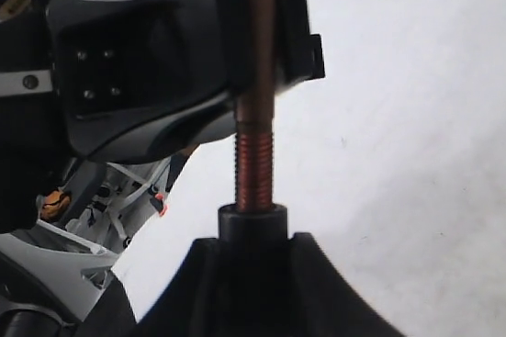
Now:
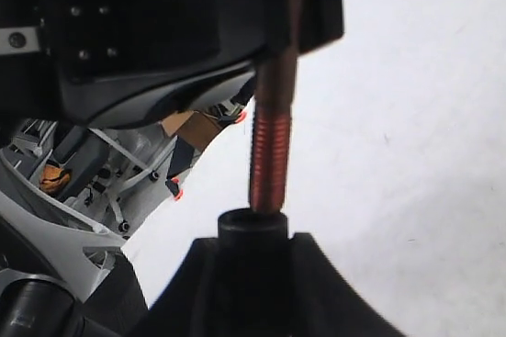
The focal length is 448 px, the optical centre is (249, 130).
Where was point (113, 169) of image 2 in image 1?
[112, 187]
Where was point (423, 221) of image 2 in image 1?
[376, 219]
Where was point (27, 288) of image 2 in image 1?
[14, 318]
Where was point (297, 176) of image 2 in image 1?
hidden
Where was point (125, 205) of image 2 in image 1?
[127, 221]
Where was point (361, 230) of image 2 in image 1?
[322, 232]
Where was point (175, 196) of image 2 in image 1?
[160, 212]
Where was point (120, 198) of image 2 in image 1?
[122, 215]
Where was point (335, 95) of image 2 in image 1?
[299, 102]
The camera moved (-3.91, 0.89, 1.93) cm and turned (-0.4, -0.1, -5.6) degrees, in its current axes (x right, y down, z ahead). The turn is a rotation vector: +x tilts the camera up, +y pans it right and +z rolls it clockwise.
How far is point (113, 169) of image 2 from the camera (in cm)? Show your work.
Match in image 1: (112, 187)
Lens distortion: small
Without the rotation = (112, 187) rotated by (0.4, 0.1, 5.6) degrees = (108, 170)
Shift in x = 108 - 113 = -5 px, too small to triangulate
Estimated depth ≈ 338.5 cm
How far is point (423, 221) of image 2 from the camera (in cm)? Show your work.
Match in image 1: (376, 219)
Lens distortion: small
Without the rotation = (376, 219) rotated by (0.4, 0.1, 5.6) degrees = (368, 228)
Shift in x = 368 - 423 = -55 px
Pixels from centre = 368 - 249 = 119 px
Depth = (focal length × move right - pixels from centre × move ahead) / shift = (448 × (-3.91) - 119 × 1.93) / (-55) = (-1751.68 - 229.67) / (-55) = -1981.35 / (-55) = 36.0 cm
